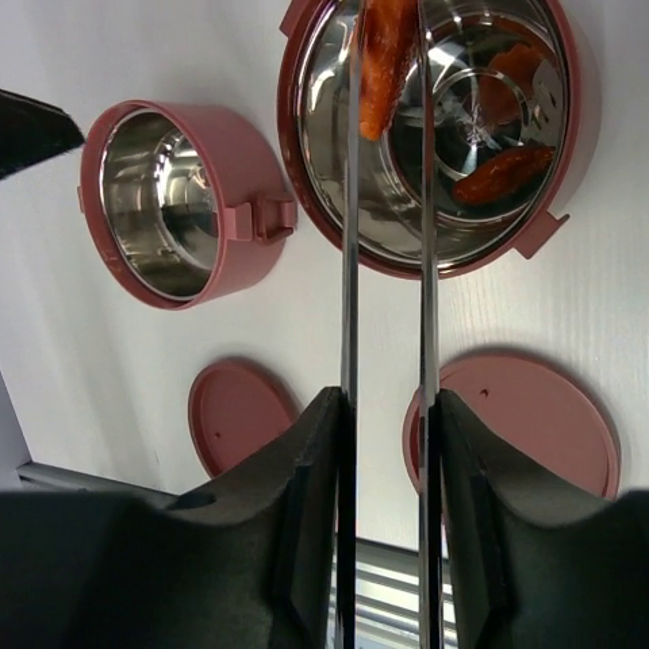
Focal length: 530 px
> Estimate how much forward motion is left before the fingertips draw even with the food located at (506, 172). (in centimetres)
Something like 17 centimetres.
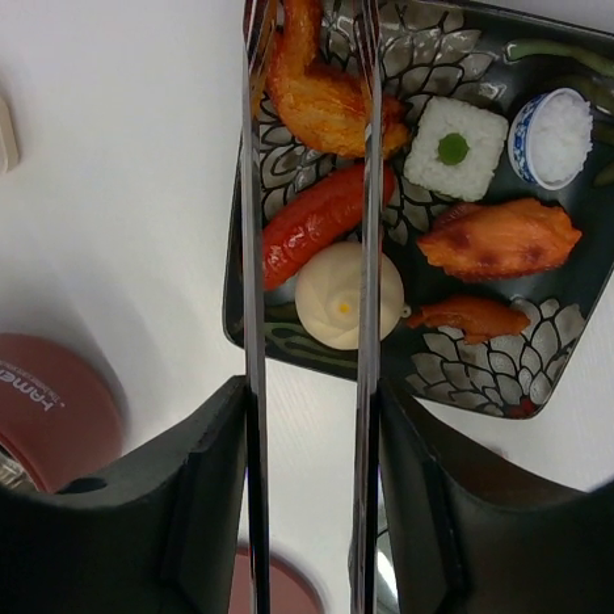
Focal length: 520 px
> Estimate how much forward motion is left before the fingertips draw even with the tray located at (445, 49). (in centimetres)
Something like 16 centimetres.
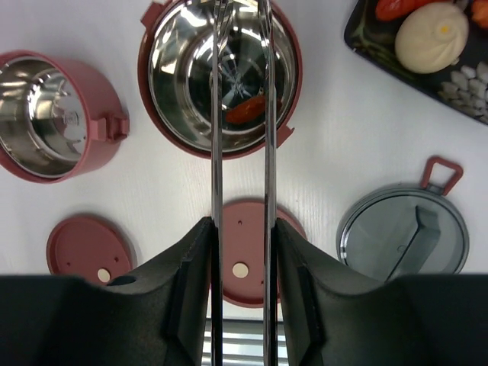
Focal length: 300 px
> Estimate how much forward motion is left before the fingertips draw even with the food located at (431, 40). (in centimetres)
Something like 18 centimetres.
